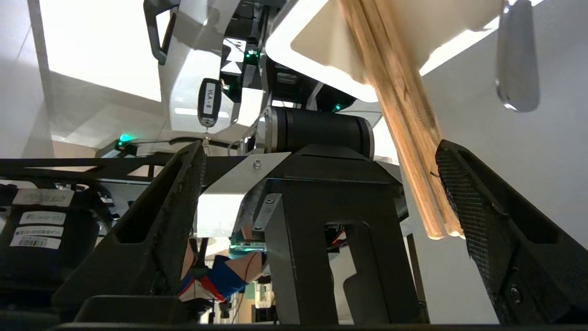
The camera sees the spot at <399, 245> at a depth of 36.5 centimeters.
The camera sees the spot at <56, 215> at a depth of 32.2 centimeters.
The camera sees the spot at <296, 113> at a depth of 46.4 centimeters.
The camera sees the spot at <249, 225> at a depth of 43.9 centimeters.
